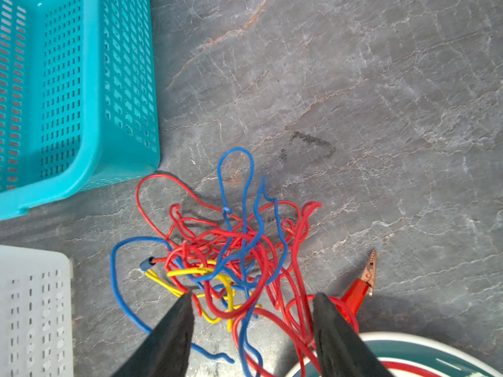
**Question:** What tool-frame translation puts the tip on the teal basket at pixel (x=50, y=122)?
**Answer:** left: 10.4 inches, up: 1.1 inches, forward: 9.0 inches

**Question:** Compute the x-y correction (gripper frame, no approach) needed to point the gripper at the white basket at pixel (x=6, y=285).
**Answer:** left: 7.8 inches, down: 2.3 inches

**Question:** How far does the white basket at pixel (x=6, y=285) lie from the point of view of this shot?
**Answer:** 6.8 inches

